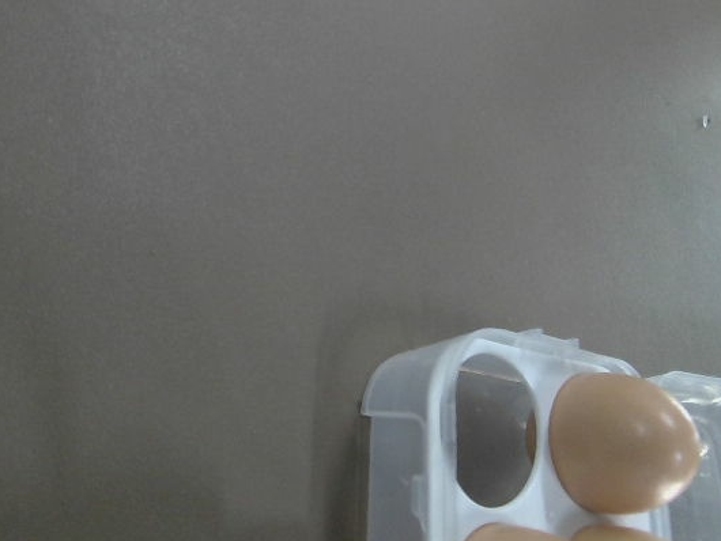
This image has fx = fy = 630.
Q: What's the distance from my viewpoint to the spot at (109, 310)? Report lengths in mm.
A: 150
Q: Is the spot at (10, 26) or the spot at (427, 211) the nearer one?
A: spot at (10, 26)
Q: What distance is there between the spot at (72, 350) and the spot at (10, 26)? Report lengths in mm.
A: 80
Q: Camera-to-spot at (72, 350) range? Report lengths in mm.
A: 143
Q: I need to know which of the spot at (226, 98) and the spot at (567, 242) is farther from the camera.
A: spot at (567, 242)
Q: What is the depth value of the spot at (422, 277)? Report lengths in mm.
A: 220
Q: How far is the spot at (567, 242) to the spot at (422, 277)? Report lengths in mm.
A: 95
